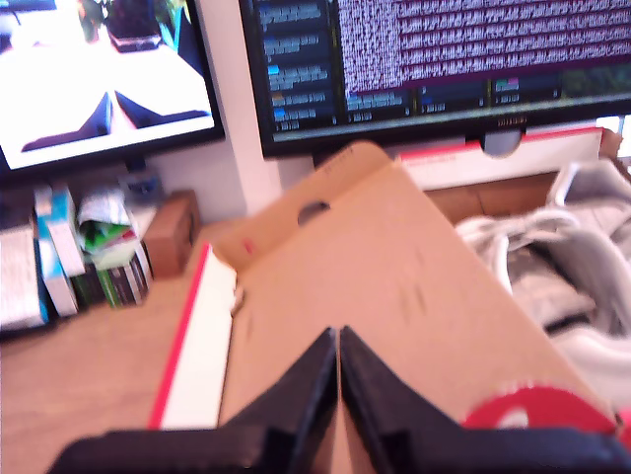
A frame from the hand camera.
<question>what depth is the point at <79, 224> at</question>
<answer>The point at <79, 224> sits about 45.7 centimetres away.</answer>
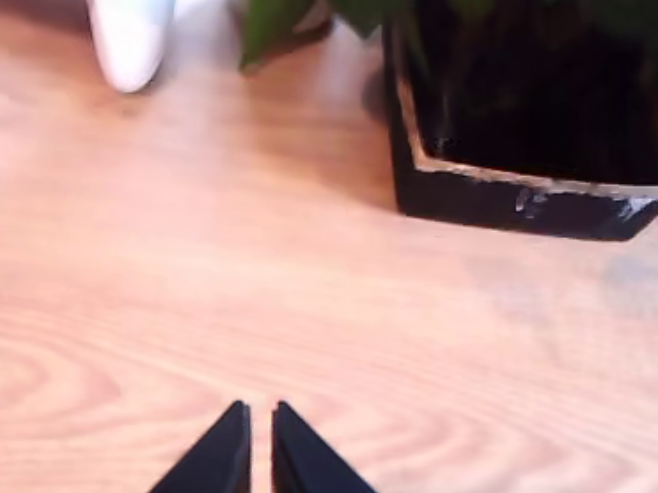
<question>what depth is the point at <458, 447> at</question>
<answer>The point at <458, 447> sits about 32.1 centimetres away.</answer>
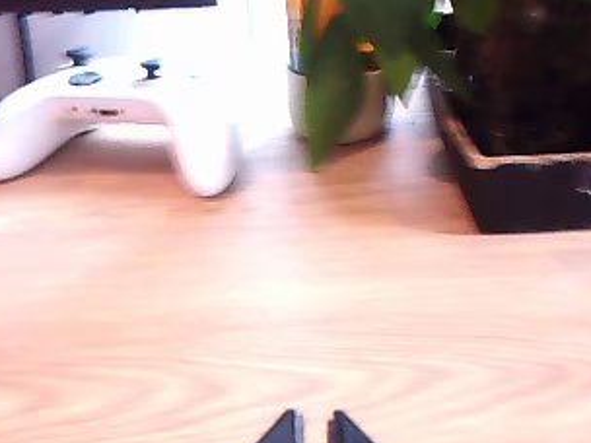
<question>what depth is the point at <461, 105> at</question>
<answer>The point at <461, 105> sits about 46.8 centimetres away.</answer>
